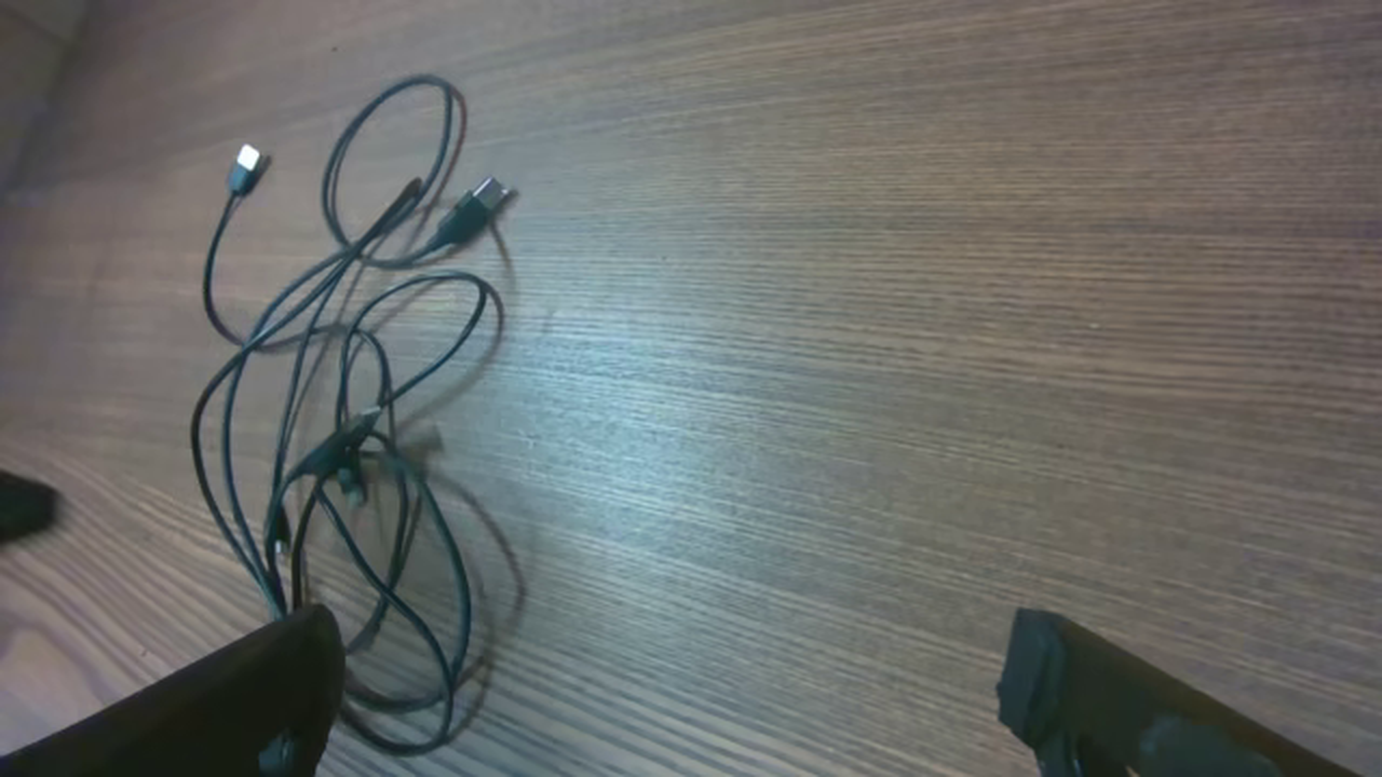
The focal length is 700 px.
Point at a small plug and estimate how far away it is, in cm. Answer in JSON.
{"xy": [467, 219], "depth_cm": 35.4}
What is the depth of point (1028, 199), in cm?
23.4
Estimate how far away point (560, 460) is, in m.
0.29
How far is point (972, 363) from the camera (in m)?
0.23
